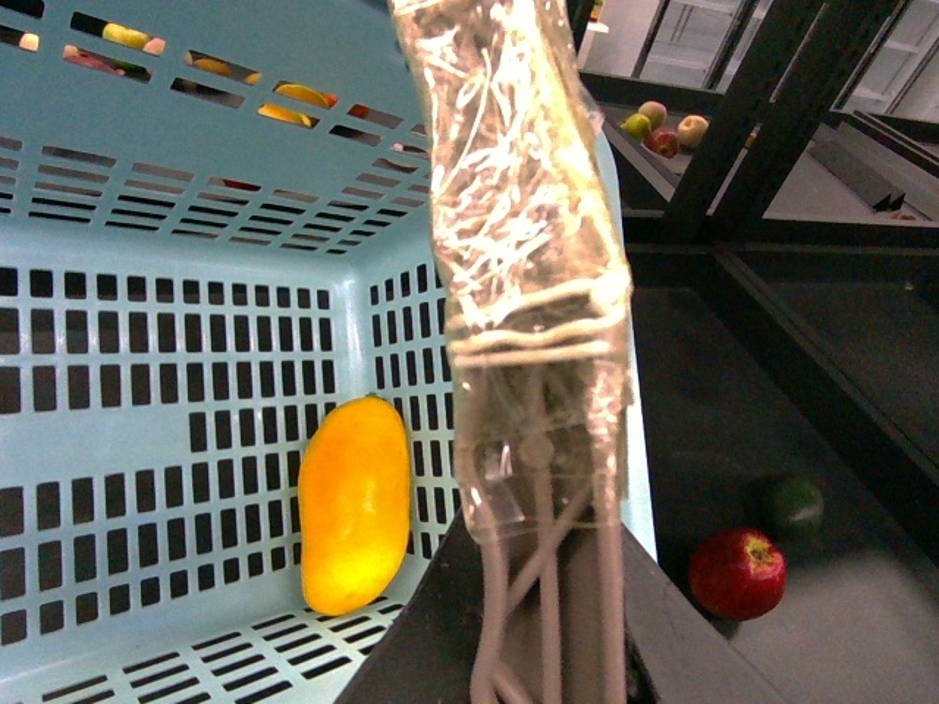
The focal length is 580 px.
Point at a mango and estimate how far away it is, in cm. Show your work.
Position in the image: (354, 506)
Opposite edges: (354, 399), (354, 610)
Size in the image = 610 - 399 = 211 px
Physical size ≈ 11.2 cm
Depth = focal length × physical size / size in the image = 580 × 11.2 / 211 = 30.8 cm
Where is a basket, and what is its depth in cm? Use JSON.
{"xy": [147, 367], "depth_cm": 30.2}
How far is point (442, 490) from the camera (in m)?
0.316
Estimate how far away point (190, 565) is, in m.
0.301
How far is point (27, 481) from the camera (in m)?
0.263
